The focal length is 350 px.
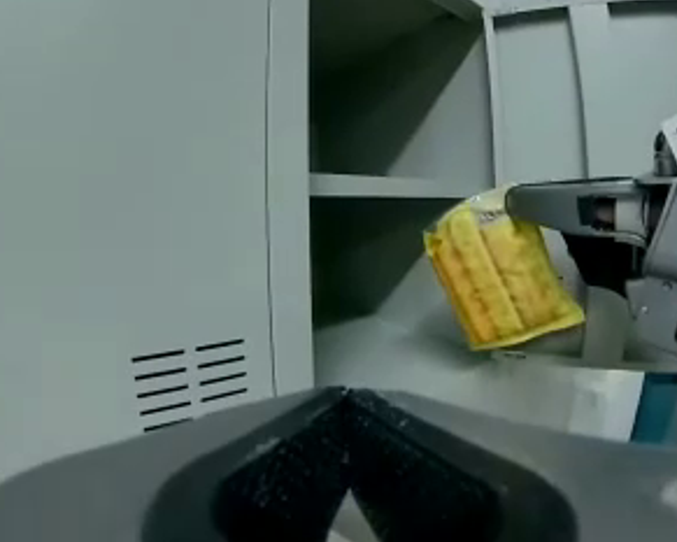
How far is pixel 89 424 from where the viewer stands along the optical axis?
164mm

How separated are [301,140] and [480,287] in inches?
7.31

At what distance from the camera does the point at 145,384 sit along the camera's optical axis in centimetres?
18.1

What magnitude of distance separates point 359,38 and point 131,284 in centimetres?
47.9

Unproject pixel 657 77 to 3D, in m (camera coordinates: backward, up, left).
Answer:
(-0.257, 0.192, -0.342)

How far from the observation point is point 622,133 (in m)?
0.289

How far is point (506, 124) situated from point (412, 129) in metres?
0.151

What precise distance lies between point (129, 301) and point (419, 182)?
11.85 inches

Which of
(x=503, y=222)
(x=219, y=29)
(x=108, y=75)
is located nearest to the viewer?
(x=108, y=75)

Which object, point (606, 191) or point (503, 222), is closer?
point (606, 191)

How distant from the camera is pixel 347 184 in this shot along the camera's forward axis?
31.0 centimetres

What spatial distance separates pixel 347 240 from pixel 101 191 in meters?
0.495

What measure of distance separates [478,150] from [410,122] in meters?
0.125

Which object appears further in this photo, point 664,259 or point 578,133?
point 578,133

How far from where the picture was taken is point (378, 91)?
0.516 meters

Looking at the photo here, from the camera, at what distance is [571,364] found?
35.5 centimetres

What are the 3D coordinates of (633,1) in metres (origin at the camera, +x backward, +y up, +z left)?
(-0.240, 0.279, -0.325)

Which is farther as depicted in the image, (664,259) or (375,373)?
(375,373)

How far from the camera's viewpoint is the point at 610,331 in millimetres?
328

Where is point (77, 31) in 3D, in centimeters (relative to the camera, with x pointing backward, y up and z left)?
(-12.9, 11.8, 13.6)

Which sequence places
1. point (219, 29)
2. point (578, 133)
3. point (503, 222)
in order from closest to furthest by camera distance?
point (219, 29), point (503, 222), point (578, 133)

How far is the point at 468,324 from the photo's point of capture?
30.2cm

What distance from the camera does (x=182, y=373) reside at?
0.193 meters
